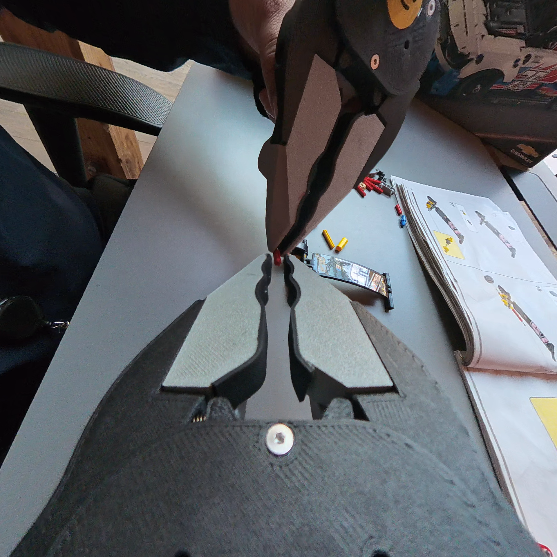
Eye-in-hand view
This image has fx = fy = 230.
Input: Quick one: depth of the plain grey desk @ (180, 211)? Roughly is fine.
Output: 0.23 meters
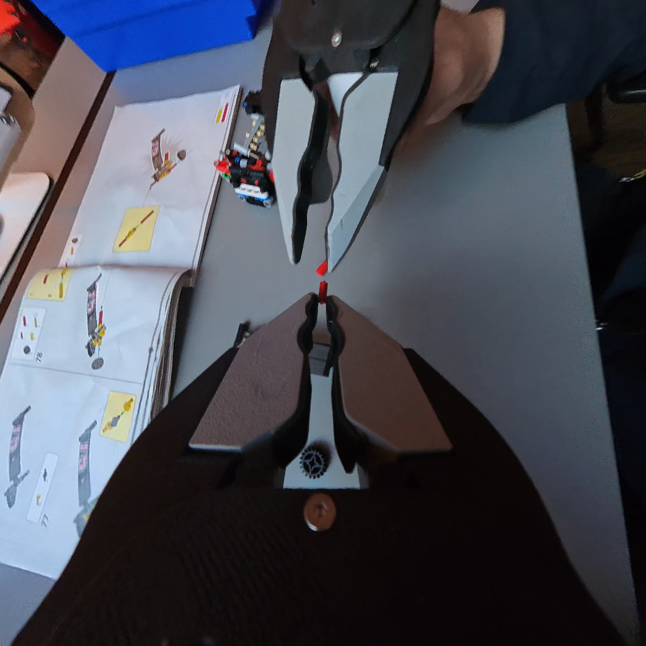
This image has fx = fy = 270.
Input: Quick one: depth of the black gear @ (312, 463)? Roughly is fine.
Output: 0.19 meters
